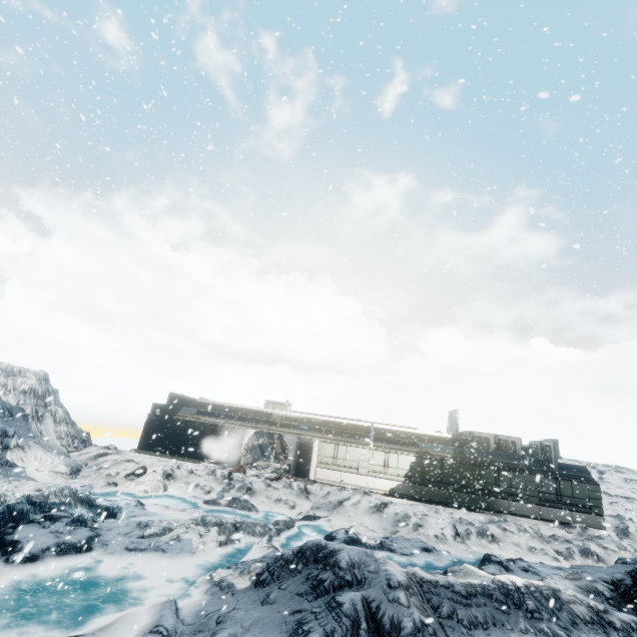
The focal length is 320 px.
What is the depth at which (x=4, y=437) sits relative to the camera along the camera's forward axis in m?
17.7

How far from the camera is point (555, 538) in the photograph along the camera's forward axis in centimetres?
1706

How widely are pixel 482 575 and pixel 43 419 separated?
26.1 metres

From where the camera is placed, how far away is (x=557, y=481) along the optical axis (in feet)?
67.3

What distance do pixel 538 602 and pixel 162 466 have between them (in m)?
19.6

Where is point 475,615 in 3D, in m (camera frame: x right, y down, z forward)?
(3.41, 6.50, 6.92)

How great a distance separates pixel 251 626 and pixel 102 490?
13.9 meters

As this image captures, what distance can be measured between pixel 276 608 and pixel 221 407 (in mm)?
22313

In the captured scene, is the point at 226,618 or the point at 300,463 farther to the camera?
the point at 300,463

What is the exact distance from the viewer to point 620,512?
80.5 ft

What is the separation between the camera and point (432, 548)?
14531mm

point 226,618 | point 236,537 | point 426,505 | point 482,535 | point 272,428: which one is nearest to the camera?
point 226,618

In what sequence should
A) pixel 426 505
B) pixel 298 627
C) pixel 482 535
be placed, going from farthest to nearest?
pixel 426 505, pixel 482 535, pixel 298 627

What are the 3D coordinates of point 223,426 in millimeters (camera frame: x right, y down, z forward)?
(-7372, 8532, 24925)

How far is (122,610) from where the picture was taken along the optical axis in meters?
7.44

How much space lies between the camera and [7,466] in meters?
16.5

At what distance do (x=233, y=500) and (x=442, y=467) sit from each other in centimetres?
1376

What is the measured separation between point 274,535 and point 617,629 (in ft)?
35.1

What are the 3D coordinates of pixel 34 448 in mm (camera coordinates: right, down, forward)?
(-16586, 7688, 18723)

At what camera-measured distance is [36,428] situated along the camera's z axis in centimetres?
2050

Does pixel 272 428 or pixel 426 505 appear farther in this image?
pixel 272 428

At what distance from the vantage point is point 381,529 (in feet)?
53.3

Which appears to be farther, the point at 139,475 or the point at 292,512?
the point at 139,475
